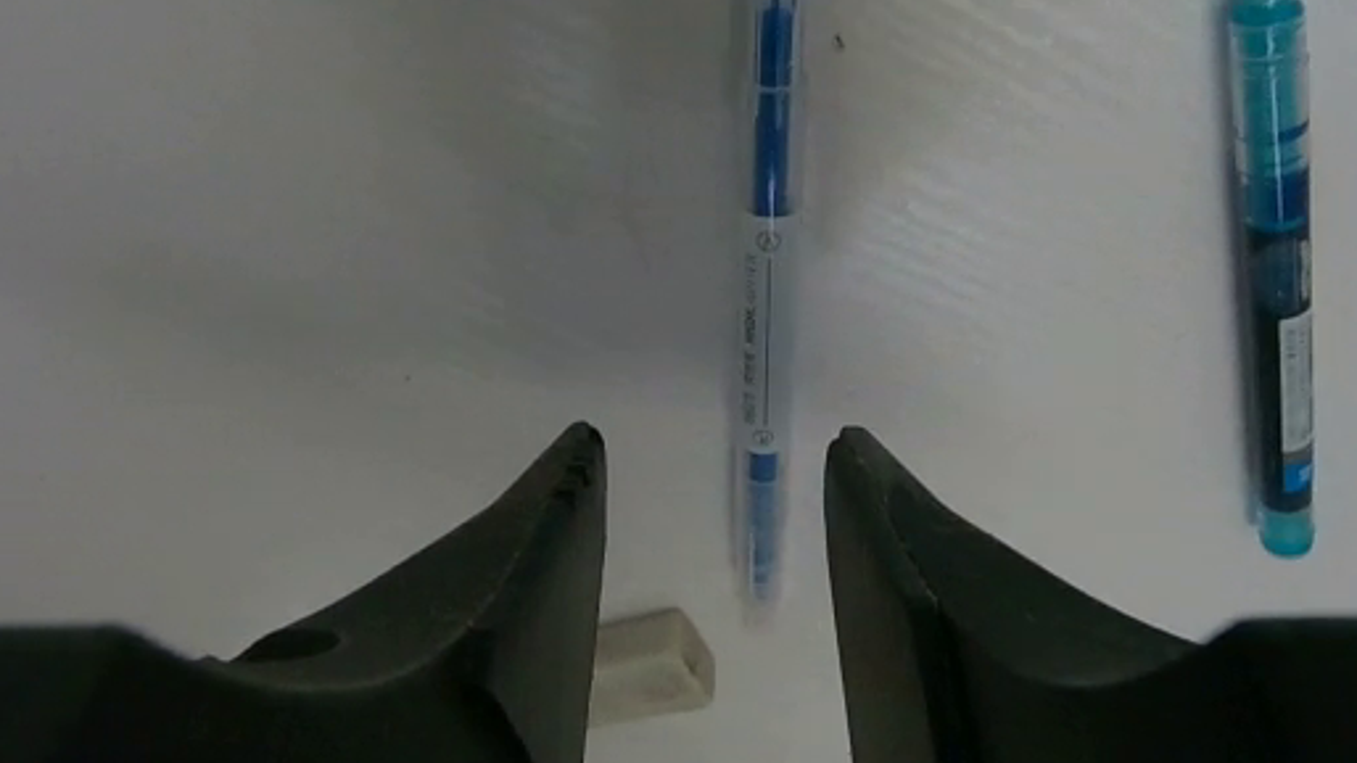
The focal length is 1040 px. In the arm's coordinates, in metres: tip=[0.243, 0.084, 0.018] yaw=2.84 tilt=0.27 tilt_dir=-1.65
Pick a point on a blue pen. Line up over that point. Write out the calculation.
Blue pen: pixel (766, 228)
Where the gripper would land: (726, 323)
Gap right in the picture ≈ 0.007 m
Gap up in the picture ≈ 0.022 m
Picture right, in the arm's axes = (cos(yaw), sin(yaw)) = (cos(2.84), sin(2.84)) = (-0.955, 0.297)
Picture up, in the arm's axes = (-sin(yaw), cos(yaw)) = (-0.297, -0.955)
Move = gap right · picture right + gap up · picture up = 0.007 · (-0.955, 0.297) + 0.022 · (-0.297, -0.955) = (-0.013, -0.019) m
Goal = tip + move = (0.243, 0.084) + (-0.013, -0.019) = (0.230, 0.065) m
Length of the move = √((-0.013)² + (-0.019)²) = 0.023 m
Lined up already (within 0.02 m)? 0.023 ≥ 0.02, so no
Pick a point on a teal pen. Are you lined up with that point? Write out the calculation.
Teal pen: pixel (1273, 281)
Where the gripper would land: (726, 323)
Gap right in the picture ≈ 0.084 m
Gap up in the picture ≈ 0.016 m
Picture right, in the arm's axes = (cos(yaw), sin(yaw)) = (cos(2.84), sin(2.84)) = (-0.955, 0.297)
Picture up, in the arm's axes = (-sin(yaw), cos(yaw)) = (-0.297, -0.955)
Move = gap right · picture right + gap up · picture up = 0.084 · (-0.955, 0.297) + 0.016 · (-0.297, -0.955) = (-0.085, 0.010) m
Goal = tip + move = (0.243, 0.084) + (-0.085, 0.010) = (0.158, 0.094) m
Length of the move = √((-0.085)² + 0.010²) = 0.086 m
Lined up (within 0.02 m)? 0.086 ≥ 0.02, so no
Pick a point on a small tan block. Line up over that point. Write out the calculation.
Small tan block: pixel (650, 666)
Where the gripper would land: (726, 323)
Gap right in the picture ≈ -0.016 m
Gap up in the picture ≈ -0.087 m
Picture right, in the arm's axes = (cos(yaw), sin(yaw)) = (cos(2.84), sin(2.84)) = (-0.955, 0.297)
Picture up, in the arm's axes = (-sin(yaw), cos(yaw)) = (-0.297, -0.955)
Move = gap right · picture right + gap up · picture up = -0.016 · (-0.955, 0.297) + (-0.087) · (-0.297, -0.955) = (0.041, 0.078) m
Goal = tip + move = (0.243, 0.084) + (0.041, 0.078) = (0.284, 0.162) m
Length of the move = √(0.041² + 0.078²) = 0.088 m
Lined up already (within 0.02 m)? 0.088 ≥ 0.02, so no
